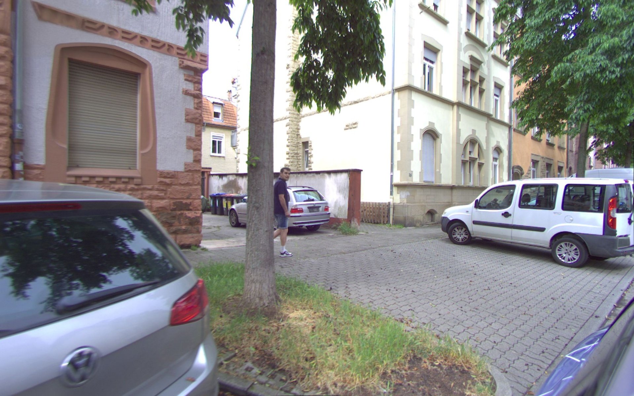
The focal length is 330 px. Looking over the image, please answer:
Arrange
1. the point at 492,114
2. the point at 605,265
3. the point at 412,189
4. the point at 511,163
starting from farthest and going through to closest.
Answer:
the point at 511,163
the point at 492,114
the point at 412,189
the point at 605,265

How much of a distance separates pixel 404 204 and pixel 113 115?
9.97 metres

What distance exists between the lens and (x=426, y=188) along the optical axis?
13.6 metres

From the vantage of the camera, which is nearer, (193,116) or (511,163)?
(193,116)

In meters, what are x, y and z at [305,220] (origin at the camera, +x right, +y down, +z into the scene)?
(-0.21, 0.75, 9.73)

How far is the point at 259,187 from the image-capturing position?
3.47 meters

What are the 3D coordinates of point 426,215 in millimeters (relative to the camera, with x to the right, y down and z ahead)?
(4741, 843, 13688)

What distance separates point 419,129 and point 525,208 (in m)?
6.42

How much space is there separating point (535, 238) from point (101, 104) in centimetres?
958

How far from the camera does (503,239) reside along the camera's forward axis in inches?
317

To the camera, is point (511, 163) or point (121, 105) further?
point (511, 163)

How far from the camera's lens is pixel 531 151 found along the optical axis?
2226cm

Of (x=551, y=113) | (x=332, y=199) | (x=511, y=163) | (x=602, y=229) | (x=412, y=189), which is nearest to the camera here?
(x=602, y=229)

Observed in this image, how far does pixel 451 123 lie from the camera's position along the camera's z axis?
1499 cm

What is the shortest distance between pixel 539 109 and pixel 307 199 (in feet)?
34.2

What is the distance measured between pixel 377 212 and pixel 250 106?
35.5 feet

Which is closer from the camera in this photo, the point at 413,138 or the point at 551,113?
the point at 413,138

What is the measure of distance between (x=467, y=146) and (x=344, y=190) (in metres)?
8.26

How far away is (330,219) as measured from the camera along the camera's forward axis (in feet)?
38.1

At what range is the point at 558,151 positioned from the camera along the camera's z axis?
1046 inches

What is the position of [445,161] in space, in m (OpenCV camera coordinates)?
(5.90, -1.40, 14.62)

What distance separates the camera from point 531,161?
73.1 feet

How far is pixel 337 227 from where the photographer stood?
10.7 metres
